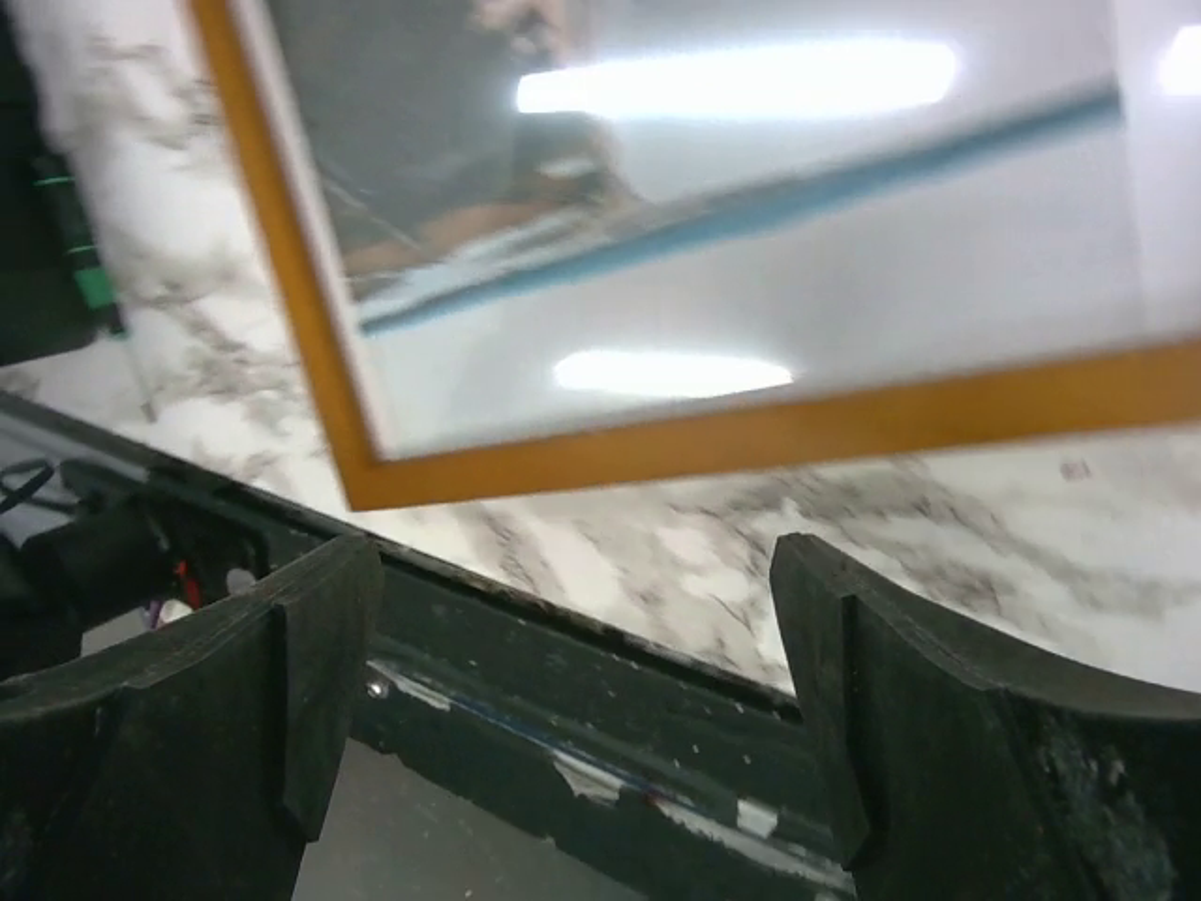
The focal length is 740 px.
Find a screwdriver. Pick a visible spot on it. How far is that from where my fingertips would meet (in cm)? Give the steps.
Where the fingertips would meet: pixel (575, 552), depth ~ 14.9 cm
Screwdriver: pixel (51, 177), depth ~ 38.3 cm
Forward = object depth - fingertip depth = 38.3 - 14.9 = 23.4 cm
Right of the fingertips ~ -28.6 cm
Down from the fingertips ~ -16.6 cm
Distance = sqrt(forward**2 + right**2 + down**2) = sqrt(23.4**2 + (-28.6)**2 + (-16.6)**2) = 40.5 cm
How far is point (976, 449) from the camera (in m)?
0.212
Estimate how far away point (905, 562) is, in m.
0.233
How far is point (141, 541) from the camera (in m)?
0.431
